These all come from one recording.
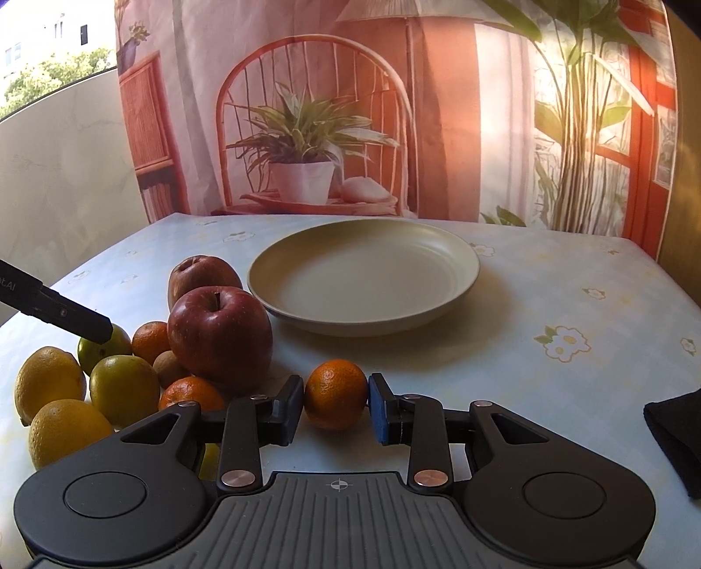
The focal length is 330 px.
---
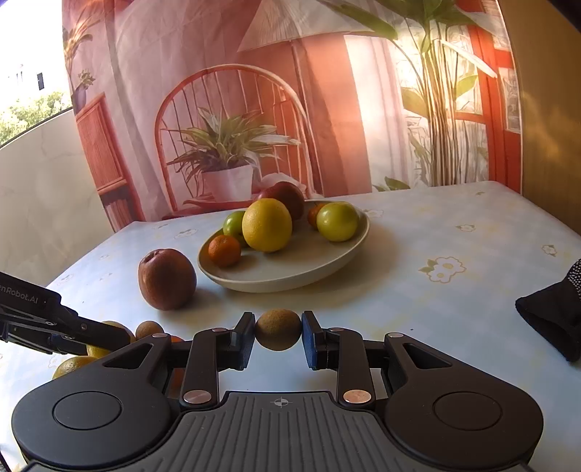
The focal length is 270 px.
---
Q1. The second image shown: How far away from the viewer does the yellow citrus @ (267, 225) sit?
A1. 11.1 in

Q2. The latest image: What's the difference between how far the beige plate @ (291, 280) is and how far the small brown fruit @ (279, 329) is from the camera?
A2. 3.8 in

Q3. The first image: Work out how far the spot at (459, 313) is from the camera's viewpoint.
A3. 9.3 in

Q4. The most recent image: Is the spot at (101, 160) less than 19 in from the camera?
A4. no

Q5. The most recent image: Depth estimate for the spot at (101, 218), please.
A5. 36.8 in

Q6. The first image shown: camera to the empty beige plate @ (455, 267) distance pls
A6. 10.7 in

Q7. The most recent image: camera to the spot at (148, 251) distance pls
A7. 17.0 in

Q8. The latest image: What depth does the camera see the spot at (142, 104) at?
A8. 22.3 in

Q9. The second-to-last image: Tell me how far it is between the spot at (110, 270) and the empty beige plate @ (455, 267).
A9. 18.1 in

